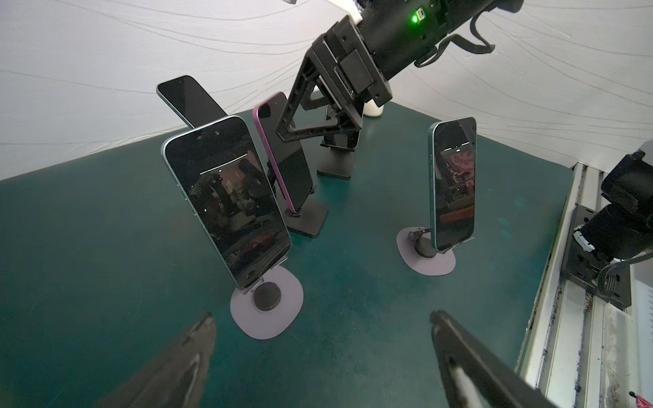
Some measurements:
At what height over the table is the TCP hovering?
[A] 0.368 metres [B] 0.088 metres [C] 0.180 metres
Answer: C
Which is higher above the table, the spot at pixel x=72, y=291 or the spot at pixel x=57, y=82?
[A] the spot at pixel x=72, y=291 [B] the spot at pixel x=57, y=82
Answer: B
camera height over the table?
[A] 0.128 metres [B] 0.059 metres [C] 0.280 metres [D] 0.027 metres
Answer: C
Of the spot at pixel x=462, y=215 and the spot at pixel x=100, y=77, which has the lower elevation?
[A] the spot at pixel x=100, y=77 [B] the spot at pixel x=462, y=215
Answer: B
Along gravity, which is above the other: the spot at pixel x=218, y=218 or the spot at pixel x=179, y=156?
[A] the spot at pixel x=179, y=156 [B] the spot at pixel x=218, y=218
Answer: A
